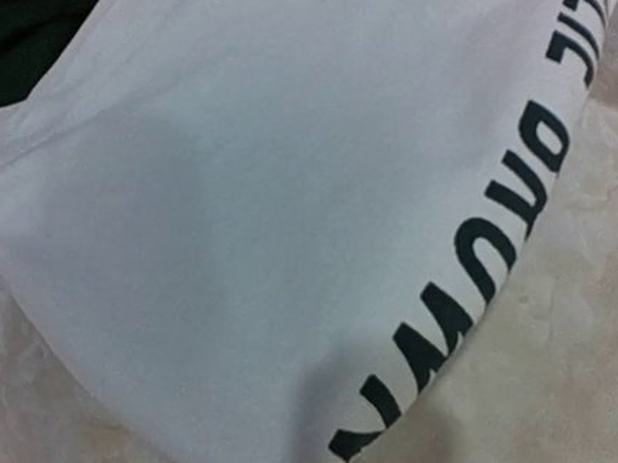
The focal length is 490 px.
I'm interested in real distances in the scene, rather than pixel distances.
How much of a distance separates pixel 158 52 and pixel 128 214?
75 mm

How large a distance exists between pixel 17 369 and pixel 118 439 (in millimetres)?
51

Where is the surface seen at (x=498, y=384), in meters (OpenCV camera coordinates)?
(0.071, 0.057, 0.168)

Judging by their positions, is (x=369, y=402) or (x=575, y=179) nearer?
(x=369, y=402)

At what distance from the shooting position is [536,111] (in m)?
0.104

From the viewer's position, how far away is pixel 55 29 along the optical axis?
201mm

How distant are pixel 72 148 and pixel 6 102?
0.180 feet

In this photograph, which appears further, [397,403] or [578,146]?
[578,146]

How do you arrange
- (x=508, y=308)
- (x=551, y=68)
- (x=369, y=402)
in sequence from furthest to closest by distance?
(x=508, y=308), (x=551, y=68), (x=369, y=402)

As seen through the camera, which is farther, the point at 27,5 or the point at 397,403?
the point at 27,5

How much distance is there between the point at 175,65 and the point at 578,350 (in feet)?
0.652

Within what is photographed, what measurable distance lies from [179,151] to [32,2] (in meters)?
0.137

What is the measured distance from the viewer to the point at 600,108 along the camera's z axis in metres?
0.213

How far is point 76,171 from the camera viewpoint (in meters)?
0.166

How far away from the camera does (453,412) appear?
0.538 ft

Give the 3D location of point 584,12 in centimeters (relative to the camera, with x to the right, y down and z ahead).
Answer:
(8.1, -6.5, 11.9)

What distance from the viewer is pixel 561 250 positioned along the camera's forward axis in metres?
0.186

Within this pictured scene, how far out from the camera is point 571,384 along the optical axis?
0.167 metres

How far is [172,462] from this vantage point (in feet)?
0.506

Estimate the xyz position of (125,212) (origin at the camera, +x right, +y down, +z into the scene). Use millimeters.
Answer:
(-62, -6, 158)

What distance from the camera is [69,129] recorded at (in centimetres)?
17.4

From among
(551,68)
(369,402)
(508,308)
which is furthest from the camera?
(508,308)

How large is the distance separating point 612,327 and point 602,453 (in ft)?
0.172
